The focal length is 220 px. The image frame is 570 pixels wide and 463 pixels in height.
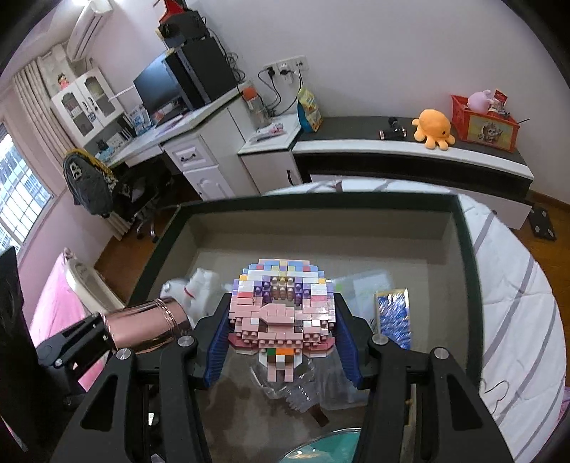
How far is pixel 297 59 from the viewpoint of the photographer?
2.730 feet

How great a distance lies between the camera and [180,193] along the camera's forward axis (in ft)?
6.354

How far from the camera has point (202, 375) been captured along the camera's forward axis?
0.202ft

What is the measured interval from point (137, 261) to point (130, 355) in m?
1.912

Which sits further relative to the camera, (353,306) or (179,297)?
(179,297)

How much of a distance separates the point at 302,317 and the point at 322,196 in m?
0.110

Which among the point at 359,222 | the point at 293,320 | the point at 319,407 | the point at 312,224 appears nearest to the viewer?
the point at 293,320

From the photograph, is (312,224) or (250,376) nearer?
(250,376)

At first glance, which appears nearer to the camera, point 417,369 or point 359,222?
point 417,369

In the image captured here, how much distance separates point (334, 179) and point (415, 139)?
429 mm

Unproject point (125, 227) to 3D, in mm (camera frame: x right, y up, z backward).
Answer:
(-1682, 182, -1935)

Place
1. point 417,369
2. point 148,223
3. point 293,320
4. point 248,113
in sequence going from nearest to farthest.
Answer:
point 417,369 → point 293,320 → point 248,113 → point 148,223

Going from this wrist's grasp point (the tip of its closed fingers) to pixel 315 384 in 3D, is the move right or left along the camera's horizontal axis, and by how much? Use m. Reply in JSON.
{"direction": "right", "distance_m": 0.020}

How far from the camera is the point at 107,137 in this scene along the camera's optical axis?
1.515 metres

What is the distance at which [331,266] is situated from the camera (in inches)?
7.46

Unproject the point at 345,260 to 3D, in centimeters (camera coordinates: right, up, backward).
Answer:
(5.6, -1.4, -18.8)

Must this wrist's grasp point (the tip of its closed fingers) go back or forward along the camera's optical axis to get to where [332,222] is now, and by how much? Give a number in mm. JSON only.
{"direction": "forward", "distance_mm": 62}

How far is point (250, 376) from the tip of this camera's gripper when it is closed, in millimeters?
78

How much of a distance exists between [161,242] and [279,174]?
956mm

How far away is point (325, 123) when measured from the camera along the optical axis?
102.0cm

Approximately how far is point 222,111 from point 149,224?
1.426m

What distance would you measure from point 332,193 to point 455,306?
12.7cm

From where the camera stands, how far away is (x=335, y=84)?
35.04 inches

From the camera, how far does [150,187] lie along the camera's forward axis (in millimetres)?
1452

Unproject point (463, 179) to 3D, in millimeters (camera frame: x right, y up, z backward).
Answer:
(758, 269, -649)

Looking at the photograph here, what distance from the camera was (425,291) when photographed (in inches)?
5.70

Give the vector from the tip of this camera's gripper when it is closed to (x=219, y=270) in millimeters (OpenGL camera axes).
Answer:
(-67, 9, -101)
